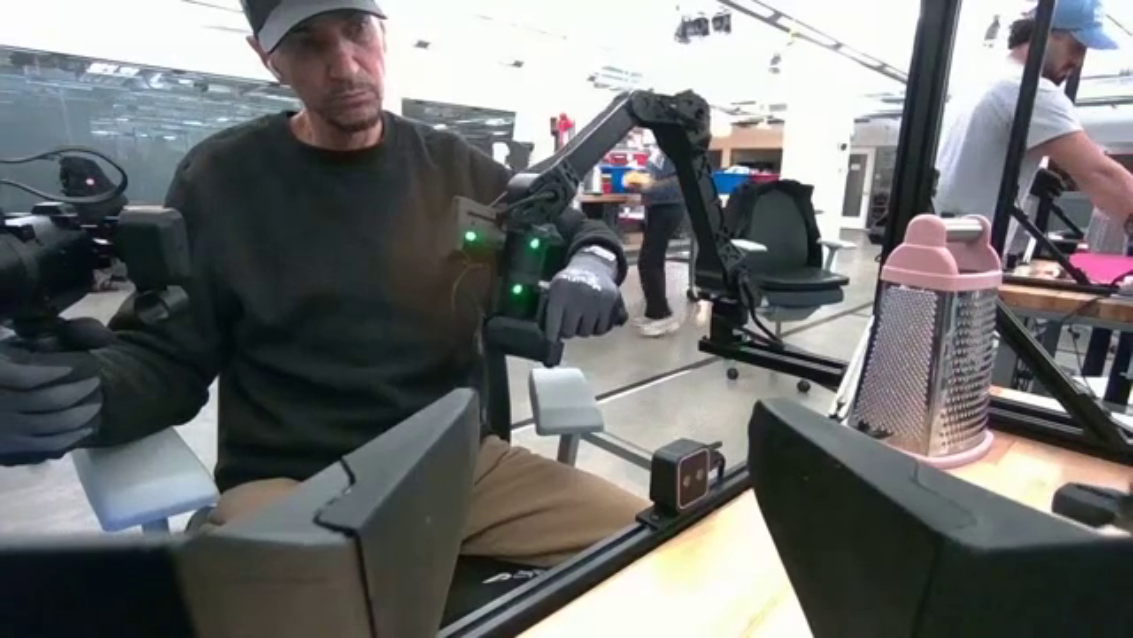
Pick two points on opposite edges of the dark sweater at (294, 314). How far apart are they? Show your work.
Actual size ≈ 39.1 cm
Endpoints: (270, 475), (320, 149)
Apparent size = √((320 - 270)² + (475 - 149)²) = 330 px
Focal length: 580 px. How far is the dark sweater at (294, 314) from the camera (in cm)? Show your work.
Distance from the camera = focal length · actual size / apparent size = 580 · 39.1 / 330 = 68.7 cm
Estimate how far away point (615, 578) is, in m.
0.397
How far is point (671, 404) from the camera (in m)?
3.066
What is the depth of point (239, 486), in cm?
67.8
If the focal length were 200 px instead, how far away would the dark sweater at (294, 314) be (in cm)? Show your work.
Distance from the camera = focal length · actual size / apparent size = 200 · 39.1 / 330 = 23.7 cm
